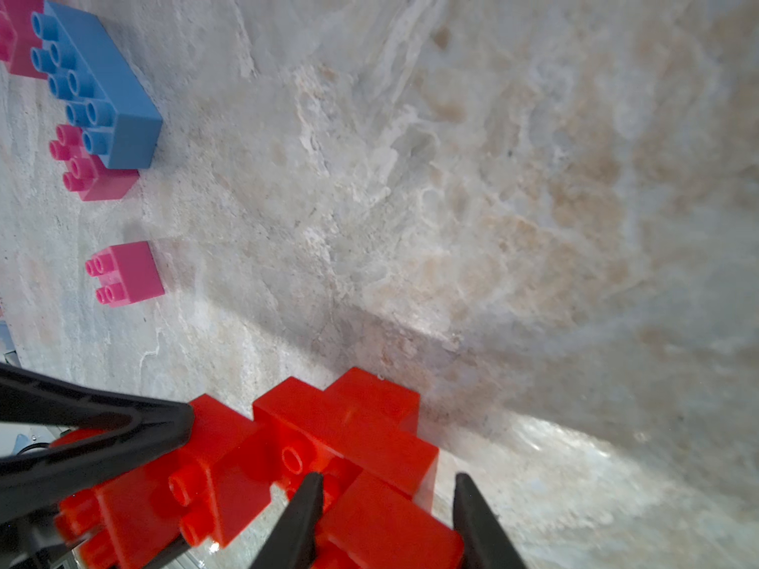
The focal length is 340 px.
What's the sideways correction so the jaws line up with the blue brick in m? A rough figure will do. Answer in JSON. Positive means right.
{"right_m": -0.14}
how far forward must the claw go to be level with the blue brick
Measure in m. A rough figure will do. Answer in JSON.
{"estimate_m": 0.11}
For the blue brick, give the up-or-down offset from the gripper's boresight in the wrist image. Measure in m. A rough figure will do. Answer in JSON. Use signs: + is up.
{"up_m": 0.10}
